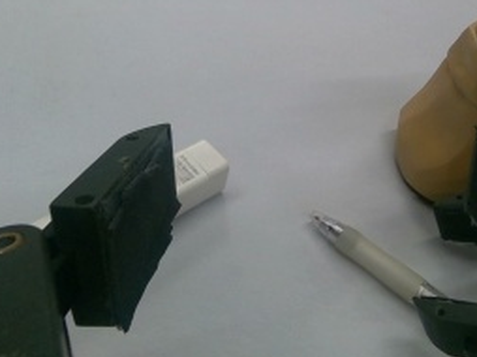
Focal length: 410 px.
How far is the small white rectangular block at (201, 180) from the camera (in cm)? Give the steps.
Real size ≈ 2.6 cm
Endpoints: (199, 142), (203, 202)
Size in the image = √((203 − 199)² + (202 − 142)²) = 60 px
Distance from the camera = focal length × real size ÷ size in the image = 410 × 2.6 ÷ 60 = 17.8 cm
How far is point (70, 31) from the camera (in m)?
0.248
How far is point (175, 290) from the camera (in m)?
0.154
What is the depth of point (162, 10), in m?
0.285
